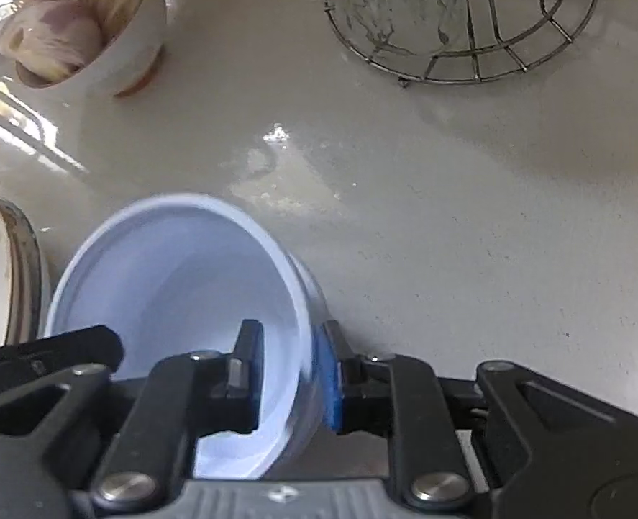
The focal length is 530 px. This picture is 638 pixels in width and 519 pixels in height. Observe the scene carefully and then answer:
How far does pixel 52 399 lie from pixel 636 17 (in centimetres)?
31.1

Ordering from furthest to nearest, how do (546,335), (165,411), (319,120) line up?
(319,120) → (546,335) → (165,411)

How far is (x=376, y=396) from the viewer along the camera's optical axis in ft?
0.316

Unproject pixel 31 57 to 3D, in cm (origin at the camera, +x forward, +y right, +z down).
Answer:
(26.6, -17.0, -11.7)

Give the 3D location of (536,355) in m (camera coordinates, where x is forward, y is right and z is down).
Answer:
(0.214, 0.094, 0.043)

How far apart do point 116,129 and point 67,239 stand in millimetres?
83

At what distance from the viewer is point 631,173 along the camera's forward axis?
21.8cm

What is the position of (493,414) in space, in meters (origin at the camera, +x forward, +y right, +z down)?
(0.081, 0.029, 0.026)

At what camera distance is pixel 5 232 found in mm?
268

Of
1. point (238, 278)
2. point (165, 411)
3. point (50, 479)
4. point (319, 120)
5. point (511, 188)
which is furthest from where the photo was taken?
point (319, 120)

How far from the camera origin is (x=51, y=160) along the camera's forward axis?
35.7cm

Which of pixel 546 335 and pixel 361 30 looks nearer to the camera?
pixel 546 335

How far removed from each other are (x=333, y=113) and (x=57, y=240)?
202 millimetres

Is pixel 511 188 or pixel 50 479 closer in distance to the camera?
pixel 50 479

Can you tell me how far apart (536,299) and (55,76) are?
0.957 ft

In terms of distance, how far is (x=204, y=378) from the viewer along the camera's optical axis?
3.67 inches

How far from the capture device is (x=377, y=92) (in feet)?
0.910

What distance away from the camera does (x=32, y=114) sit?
0.385 m

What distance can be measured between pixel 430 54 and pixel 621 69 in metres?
0.105

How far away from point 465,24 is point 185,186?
185mm

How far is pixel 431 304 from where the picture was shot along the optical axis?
0.237 metres

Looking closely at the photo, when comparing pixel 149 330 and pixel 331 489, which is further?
pixel 149 330

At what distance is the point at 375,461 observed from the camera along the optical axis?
0.224 metres
